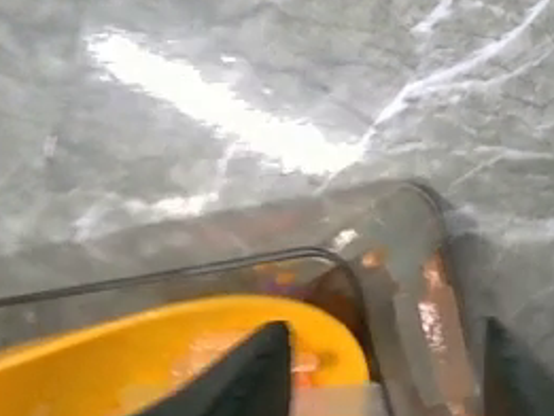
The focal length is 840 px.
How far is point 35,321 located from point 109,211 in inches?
1.94

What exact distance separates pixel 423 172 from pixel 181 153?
0.227 ft

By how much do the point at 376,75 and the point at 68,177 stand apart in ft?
0.330

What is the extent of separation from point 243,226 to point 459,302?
0.207 feet

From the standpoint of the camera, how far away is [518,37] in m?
0.188

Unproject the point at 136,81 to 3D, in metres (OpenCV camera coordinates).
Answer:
(-0.037, -0.034, 0.237)

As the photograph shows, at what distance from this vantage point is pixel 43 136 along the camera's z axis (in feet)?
0.841

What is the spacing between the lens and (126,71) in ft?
0.781

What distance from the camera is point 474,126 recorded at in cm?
19.8

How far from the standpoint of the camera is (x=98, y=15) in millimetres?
238

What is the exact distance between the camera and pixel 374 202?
0.213 m

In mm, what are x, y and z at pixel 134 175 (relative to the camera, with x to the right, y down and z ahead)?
(-39, -9, 245)

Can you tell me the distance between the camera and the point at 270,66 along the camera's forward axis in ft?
0.716

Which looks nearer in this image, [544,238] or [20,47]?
[544,238]

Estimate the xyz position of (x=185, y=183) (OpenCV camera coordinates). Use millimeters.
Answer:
(-24, -7, 238)

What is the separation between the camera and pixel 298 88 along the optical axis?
21.6 cm

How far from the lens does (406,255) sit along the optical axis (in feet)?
0.647

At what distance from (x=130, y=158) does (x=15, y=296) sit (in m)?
0.066
